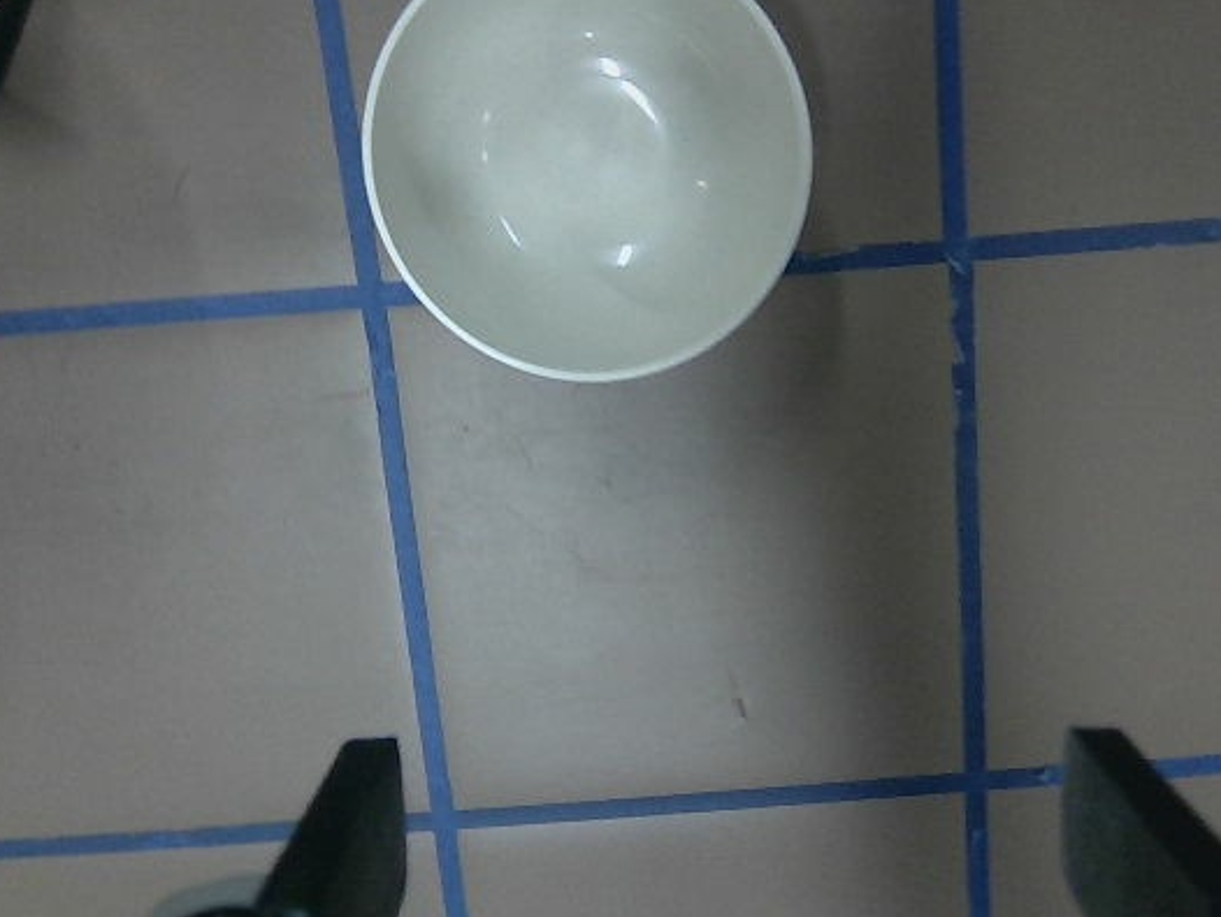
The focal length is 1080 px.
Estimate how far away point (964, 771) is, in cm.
48.7
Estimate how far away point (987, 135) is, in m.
0.43
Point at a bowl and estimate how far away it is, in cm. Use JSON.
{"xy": [586, 131], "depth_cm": 42.9}
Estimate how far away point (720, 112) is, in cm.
42.5
